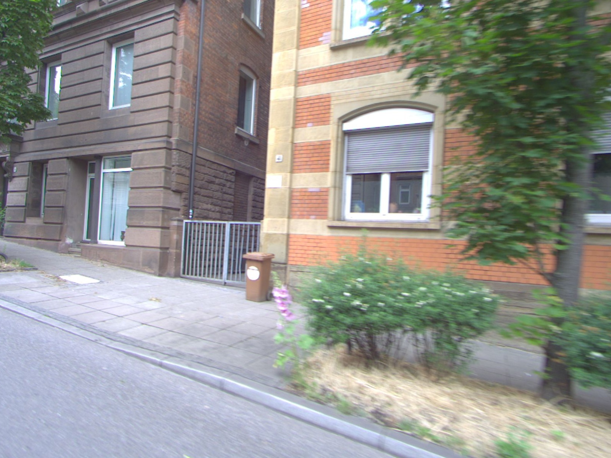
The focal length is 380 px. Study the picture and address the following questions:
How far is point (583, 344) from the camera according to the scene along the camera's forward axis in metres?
3.05

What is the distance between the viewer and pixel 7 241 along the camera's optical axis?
478 inches

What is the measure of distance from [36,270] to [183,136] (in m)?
4.55

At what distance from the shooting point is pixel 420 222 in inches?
275

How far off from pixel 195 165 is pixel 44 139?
232 inches

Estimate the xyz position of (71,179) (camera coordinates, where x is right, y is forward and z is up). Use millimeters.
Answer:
(-7125, 11197, 1446)

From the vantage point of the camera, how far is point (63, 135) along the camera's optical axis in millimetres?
11391

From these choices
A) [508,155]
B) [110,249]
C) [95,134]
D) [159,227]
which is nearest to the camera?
[508,155]

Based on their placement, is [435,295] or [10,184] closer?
[435,295]

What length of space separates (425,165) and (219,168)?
20.4ft

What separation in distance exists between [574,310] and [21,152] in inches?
605

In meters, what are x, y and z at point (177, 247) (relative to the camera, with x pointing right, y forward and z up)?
(-3.25, 9.39, -0.46)

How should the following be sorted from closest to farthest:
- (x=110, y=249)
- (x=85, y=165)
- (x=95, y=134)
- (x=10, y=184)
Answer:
(x=110, y=249) < (x=95, y=134) < (x=85, y=165) < (x=10, y=184)

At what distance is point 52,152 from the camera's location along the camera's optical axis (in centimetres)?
1159

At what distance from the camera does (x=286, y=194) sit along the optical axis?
785 centimetres

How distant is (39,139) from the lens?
12.0 m

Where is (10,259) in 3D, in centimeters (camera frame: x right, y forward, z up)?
(-693, 854, -69)

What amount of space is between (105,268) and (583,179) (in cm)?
977

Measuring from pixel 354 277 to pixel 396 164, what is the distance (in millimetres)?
3787

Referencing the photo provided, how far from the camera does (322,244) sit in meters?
7.52

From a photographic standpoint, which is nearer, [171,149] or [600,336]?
[600,336]

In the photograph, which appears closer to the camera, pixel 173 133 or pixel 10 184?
pixel 173 133

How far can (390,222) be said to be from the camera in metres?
7.19
